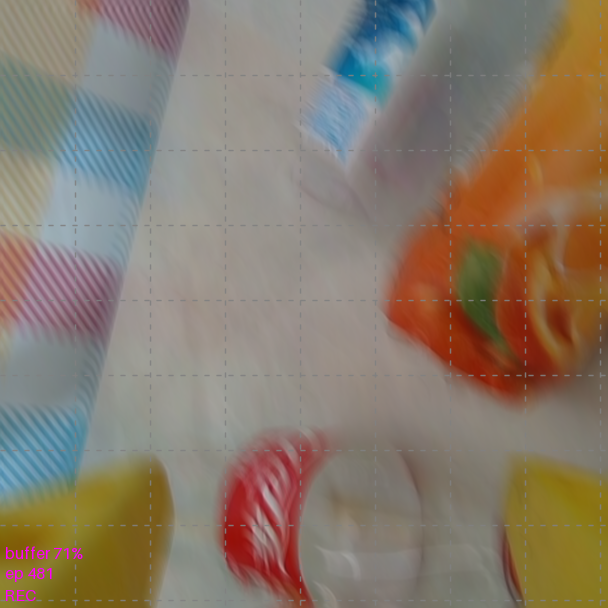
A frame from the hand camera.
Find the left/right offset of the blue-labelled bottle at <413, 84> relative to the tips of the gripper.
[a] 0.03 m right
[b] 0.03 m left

a

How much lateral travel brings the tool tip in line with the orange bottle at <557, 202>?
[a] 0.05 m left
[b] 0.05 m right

b

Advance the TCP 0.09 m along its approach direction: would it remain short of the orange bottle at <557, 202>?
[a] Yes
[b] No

b

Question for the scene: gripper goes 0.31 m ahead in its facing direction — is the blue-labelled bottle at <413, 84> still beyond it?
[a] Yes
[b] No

b

